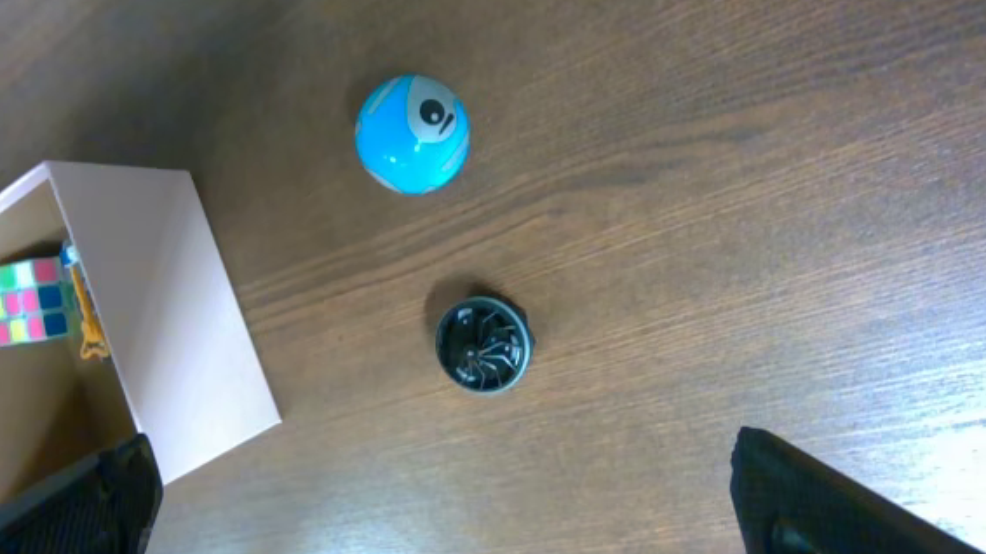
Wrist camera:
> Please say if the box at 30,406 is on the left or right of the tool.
left
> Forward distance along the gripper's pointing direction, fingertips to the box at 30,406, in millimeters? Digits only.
262
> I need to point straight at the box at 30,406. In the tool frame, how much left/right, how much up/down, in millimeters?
302 to the left; 205 down
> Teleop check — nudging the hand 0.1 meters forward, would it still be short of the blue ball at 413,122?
yes
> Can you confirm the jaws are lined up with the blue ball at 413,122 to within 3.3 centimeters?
yes
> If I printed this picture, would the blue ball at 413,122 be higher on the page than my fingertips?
yes
